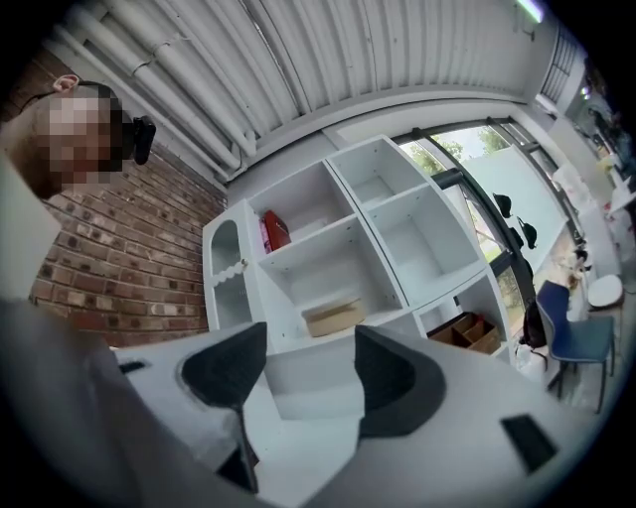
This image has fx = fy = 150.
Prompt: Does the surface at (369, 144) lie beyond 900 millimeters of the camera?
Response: no

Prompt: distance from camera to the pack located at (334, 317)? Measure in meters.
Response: about 0.442 meters

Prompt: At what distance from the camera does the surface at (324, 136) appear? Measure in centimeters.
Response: about 113.7 centimeters

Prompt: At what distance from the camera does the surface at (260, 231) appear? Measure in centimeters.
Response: about 66.8 centimeters

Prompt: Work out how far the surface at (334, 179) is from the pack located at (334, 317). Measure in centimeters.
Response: about 49.3 centimeters

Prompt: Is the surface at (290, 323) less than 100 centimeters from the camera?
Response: yes

